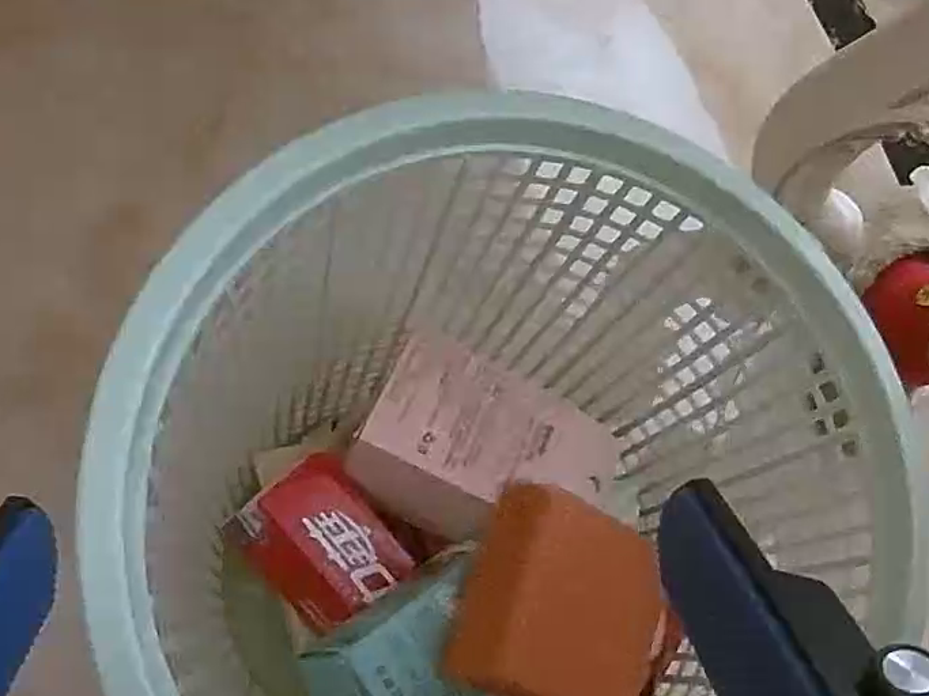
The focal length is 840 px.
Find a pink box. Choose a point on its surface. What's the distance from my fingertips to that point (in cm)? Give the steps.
Where the fingertips would meet: pixel (351, 506), depth ≈ 13.1 cm
Pink box: pixel (457, 427), depth ≈ 32.6 cm
Forward = object depth - fingertip depth = 32.6 - 13.1 = 19.5 cm
Right of the fingertips ≈ 4.2 cm
Down from the fingertips ≈ 2.0 cm
Distance = √(forward² + right² + down²) = √(19.5² + 4.2² + 2.0²) = 20.0 cm
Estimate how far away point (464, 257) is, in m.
0.298
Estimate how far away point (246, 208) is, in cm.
21.6
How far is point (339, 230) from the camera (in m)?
0.256
